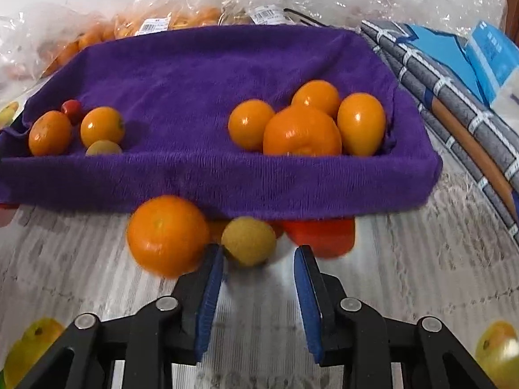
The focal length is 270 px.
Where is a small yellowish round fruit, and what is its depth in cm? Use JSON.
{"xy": [249, 241], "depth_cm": 11.6}
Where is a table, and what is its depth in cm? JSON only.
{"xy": [112, 284], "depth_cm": 12.2}
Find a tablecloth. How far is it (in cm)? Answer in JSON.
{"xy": [386, 281], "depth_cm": 12.1}
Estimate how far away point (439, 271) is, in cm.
12.0
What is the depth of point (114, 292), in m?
0.12
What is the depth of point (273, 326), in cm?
11.1
